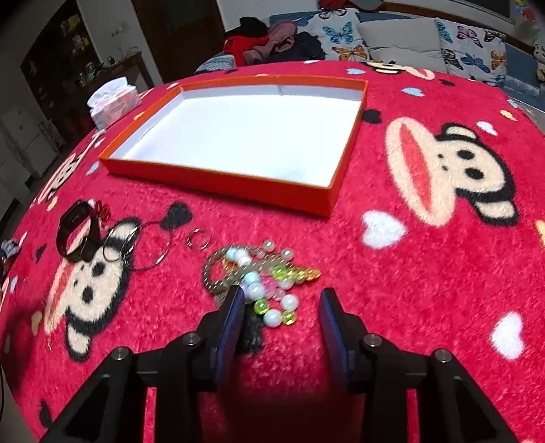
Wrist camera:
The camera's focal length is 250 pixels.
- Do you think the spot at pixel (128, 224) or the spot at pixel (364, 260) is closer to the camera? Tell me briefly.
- The spot at pixel (364, 260), it seems.
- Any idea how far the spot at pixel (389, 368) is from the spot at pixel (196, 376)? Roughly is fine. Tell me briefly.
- That's roughly 63 mm.
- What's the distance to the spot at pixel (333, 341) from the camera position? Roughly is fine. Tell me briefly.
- That's 88 mm.
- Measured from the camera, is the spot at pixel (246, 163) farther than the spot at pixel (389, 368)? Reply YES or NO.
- YES.
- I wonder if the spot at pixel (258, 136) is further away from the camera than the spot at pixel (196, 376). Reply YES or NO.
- YES.
